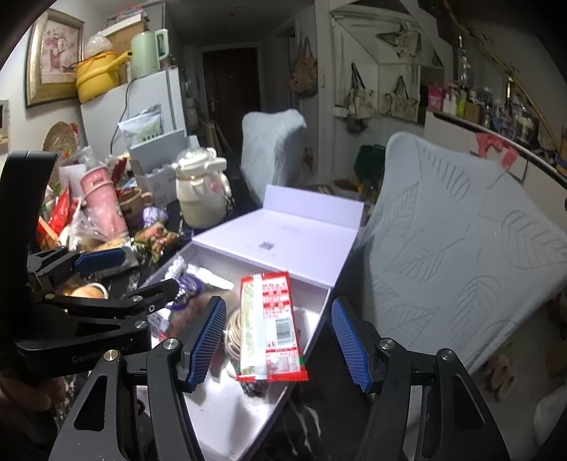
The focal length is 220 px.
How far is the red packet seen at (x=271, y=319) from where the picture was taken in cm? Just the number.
20.4
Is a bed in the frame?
no
